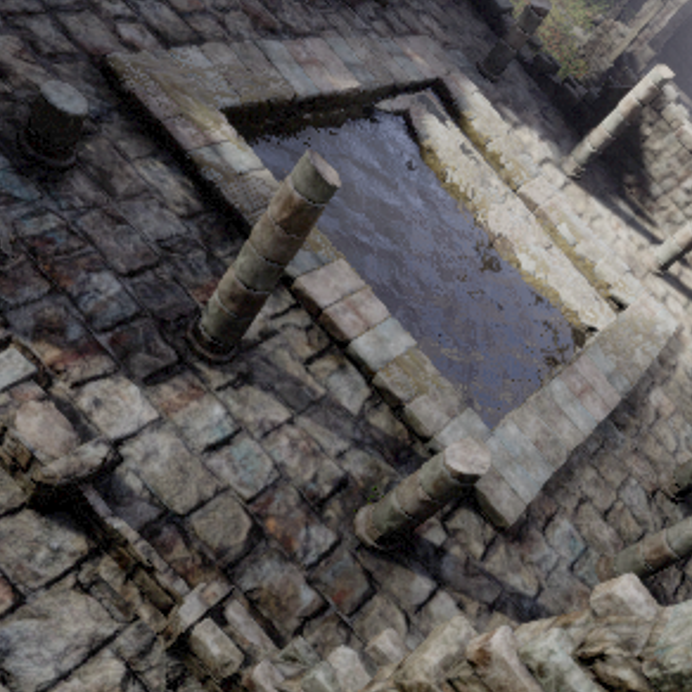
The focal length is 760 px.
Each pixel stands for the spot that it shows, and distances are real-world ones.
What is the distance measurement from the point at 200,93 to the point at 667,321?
38.8 feet

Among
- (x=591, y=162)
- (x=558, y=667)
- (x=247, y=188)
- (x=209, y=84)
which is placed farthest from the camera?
(x=591, y=162)

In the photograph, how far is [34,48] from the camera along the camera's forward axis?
504 inches

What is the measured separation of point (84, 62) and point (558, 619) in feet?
37.6

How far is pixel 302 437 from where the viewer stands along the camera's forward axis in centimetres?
1074

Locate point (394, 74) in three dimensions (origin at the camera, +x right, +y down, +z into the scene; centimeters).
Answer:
(118, -571, 1790)

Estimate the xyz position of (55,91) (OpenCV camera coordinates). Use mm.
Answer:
(-3660, -3128, 10993)

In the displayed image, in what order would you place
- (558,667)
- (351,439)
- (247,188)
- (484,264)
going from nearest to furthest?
(558,667), (351,439), (247,188), (484,264)

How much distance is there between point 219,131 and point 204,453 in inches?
237

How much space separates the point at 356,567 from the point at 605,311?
11255 millimetres

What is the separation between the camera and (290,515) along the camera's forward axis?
9.84 m

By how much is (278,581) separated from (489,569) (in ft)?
11.8

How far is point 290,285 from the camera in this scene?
40.5 ft

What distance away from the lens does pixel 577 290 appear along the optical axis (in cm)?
1827

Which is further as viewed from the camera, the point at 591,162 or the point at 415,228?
the point at 591,162

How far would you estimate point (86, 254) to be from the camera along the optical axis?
423 inches

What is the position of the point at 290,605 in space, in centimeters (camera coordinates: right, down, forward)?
(-68, 322, 904)

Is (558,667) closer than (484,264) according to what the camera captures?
Yes

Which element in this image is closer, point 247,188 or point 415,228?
point 247,188

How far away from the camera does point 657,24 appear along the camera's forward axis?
3589 cm

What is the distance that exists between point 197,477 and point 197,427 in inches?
28.5

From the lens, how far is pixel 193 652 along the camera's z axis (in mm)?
7759

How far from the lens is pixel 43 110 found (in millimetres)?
10911
